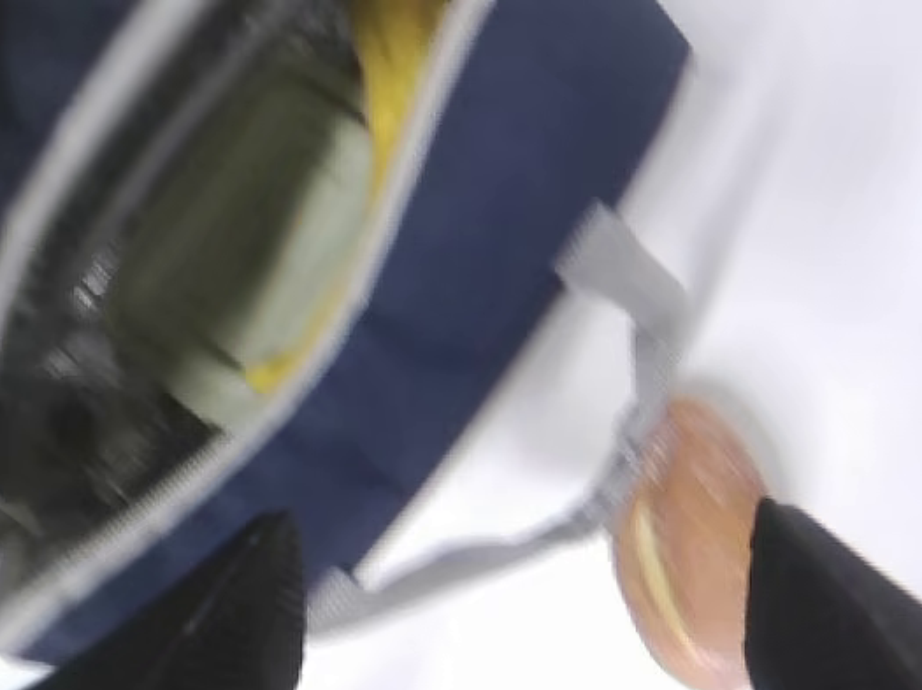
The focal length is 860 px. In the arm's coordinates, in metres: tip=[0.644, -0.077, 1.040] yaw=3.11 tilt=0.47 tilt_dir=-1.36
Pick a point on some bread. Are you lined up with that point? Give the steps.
Bread: pixel (680, 536)
Going straight down, the gripper lands at: (584, 465)
Error right in the picture ≈ 0.036 m
Error up in the picture ≈ -0.022 m
Picture right, in the arm's axes = (cos(yaw), sin(yaw)) = (cos(3.11), sin(3.11)) = (-1.000, 0.032)
Picture up, in the arm's axes = (-sin(yaw), cos(yaw)) = (-0.032, -1.000)
Move = error right × picture right + error up × picture up = 0.036 × (-1.000, 0.032) + (-0.022) × (-0.032, -1.000) = (-0.035, 0.023) m
Target = tip + move = (0.644, -0.077) + (-0.035, 0.023) = (0.609, -0.054) m
Distance to move = √((-0.035)² + 0.023²) = 0.042 m
Lined up (within 0.02 m)? 0.042 ≥ 0.02, so no
